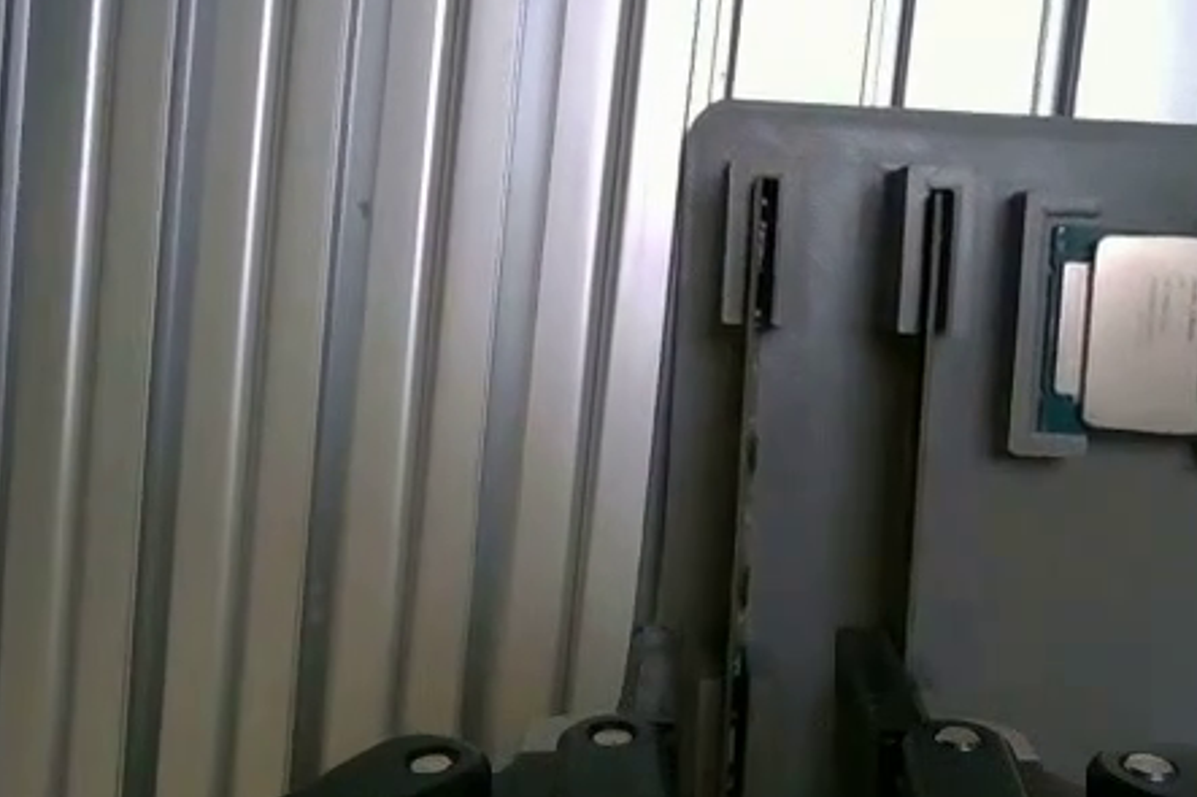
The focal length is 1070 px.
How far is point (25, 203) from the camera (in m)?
0.250
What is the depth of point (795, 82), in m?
0.247
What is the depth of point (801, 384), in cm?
24.2
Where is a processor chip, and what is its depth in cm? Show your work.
Position in the image: (1176, 347)
Opposite edges: (1172, 434), (1183, 240)
Apparent span = √((1183 - 1172)² + (434 - 240)²) = 194 px
Physical span ≈ 4.2 cm
Distance from the camera = focal length · physical span / apparent span = 1070 · 4.2 / 194 = 23.2 cm
